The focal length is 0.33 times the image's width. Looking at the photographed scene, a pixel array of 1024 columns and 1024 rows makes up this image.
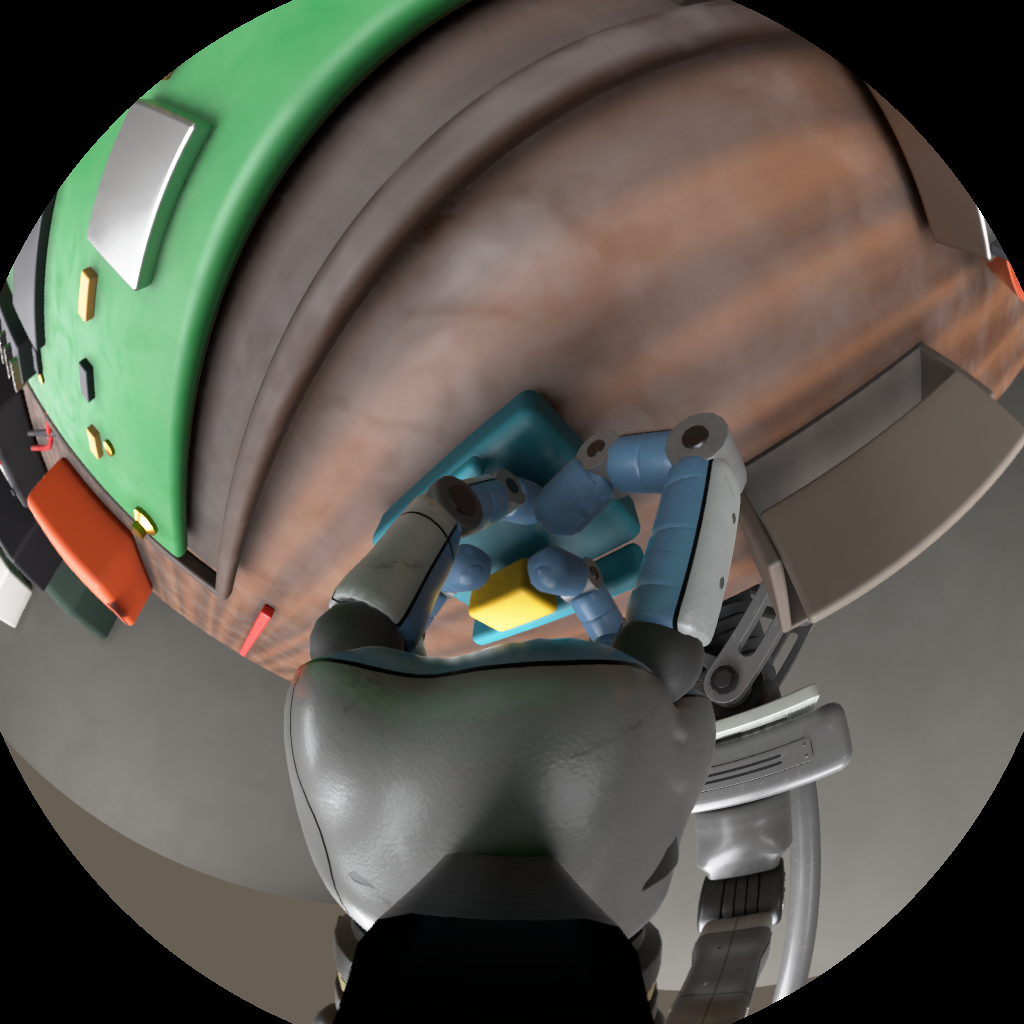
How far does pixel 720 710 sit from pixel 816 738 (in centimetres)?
13.0

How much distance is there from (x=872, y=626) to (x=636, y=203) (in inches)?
56.14

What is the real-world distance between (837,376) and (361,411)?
226 millimetres

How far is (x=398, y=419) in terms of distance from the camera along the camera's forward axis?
13.8 centimetres

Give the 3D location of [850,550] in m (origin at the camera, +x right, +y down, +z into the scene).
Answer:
(0.121, 0.014, 0.076)

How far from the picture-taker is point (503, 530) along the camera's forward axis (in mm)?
143

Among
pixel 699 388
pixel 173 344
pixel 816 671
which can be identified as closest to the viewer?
pixel 173 344

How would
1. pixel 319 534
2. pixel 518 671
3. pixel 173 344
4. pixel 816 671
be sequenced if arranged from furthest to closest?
pixel 816 671
pixel 319 534
pixel 173 344
pixel 518 671

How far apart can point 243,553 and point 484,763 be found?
1.014ft

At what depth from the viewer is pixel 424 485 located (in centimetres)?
13.9

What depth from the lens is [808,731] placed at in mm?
188

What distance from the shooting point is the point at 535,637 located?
0.878 ft

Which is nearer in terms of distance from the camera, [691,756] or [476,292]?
[691,756]

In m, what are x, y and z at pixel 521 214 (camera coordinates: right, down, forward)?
(0.003, -0.097, 0.079)

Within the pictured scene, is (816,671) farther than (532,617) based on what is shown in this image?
Yes

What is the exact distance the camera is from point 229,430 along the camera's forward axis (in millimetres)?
119

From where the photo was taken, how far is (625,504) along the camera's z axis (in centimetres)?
13.7

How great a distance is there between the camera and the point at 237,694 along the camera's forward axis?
112.8 centimetres

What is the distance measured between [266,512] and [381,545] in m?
0.192

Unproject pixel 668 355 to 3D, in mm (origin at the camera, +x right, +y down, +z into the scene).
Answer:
(60, -60, 109)

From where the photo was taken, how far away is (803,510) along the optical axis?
0.326ft

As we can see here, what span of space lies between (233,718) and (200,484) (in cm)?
183.6
